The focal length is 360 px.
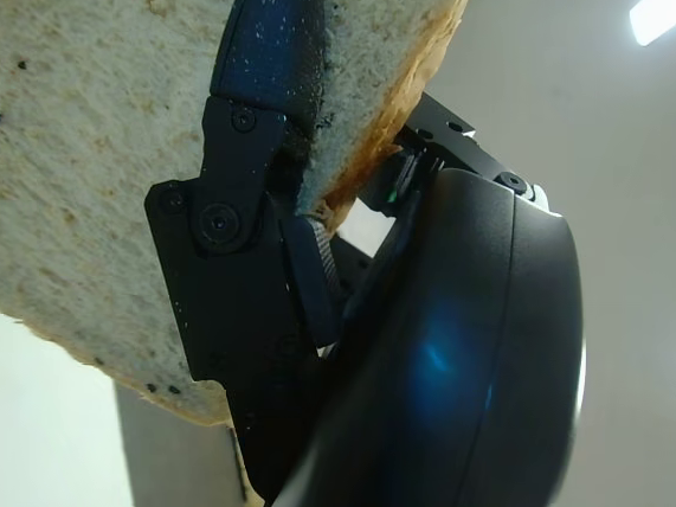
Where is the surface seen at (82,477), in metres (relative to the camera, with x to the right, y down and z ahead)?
(-0.346, 0.304, 0.465)

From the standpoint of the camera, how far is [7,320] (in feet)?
1.304

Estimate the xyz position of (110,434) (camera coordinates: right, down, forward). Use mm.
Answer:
(-354, 281, 541)

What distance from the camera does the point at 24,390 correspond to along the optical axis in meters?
0.404

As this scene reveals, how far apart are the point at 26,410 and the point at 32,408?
0.034 feet

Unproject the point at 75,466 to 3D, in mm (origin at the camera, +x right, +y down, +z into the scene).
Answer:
(-350, 283, 458)

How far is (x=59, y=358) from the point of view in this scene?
1.542ft

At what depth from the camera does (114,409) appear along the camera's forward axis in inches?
22.13

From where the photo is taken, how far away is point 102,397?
541 mm

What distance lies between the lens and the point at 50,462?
1.378ft

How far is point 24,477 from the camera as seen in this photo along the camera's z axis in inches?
14.92

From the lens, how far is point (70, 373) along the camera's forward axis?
48.3 cm

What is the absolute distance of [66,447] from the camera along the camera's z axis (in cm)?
45.0
